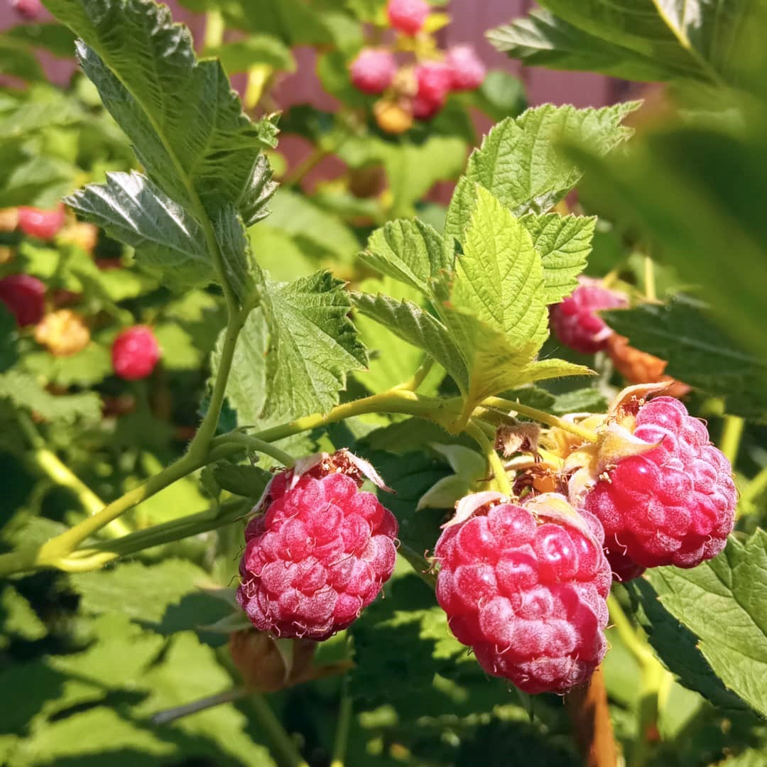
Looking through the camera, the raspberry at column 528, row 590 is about 5.1 in away.
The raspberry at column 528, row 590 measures 0.7 in across.
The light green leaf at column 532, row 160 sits 5.8 in from the camera.
